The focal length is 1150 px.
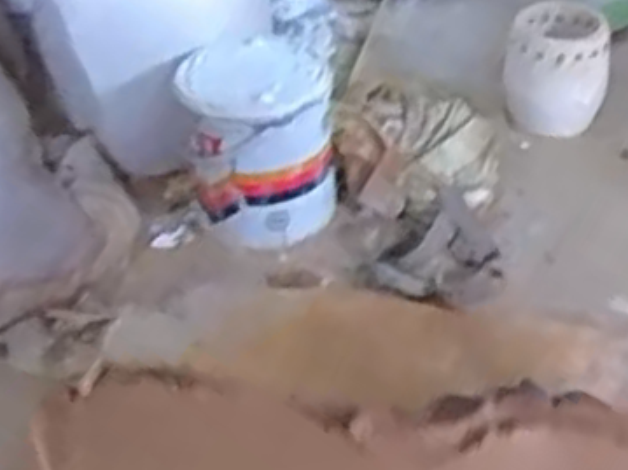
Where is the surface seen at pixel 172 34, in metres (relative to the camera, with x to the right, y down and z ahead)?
(-0.163, -0.233, 1.347)

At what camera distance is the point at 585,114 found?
5.073 feet

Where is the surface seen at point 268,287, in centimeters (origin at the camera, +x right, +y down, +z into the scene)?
(-5.2, 6.1, 133.8)

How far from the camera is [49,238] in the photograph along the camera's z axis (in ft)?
4.106

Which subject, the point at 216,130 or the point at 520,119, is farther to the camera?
the point at 520,119

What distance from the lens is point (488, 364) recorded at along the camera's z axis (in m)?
1.216

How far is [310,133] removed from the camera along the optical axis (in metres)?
1.339

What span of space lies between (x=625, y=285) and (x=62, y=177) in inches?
27.21

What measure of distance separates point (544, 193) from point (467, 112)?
14.6 cm

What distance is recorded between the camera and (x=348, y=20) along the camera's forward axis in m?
1.814

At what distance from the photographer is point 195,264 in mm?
1347

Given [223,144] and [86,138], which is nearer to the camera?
[223,144]

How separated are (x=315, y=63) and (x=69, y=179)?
33.9cm

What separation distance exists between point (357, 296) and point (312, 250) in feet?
0.373

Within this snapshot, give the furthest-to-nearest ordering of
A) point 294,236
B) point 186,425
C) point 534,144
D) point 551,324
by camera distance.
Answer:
point 534,144 → point 294,236 → point 551,324 → point 186,425

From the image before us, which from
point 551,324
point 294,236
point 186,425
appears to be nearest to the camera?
point 186,425

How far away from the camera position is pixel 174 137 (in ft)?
4.992

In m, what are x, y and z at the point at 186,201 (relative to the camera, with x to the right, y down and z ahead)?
(-0.160, -0.042, 1.465)

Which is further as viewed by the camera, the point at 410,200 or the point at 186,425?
the point at 410,200

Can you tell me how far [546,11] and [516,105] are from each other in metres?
0.153

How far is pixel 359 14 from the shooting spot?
183.5 centimetres

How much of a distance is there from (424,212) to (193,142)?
0.293 metres

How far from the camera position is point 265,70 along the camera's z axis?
1.400m
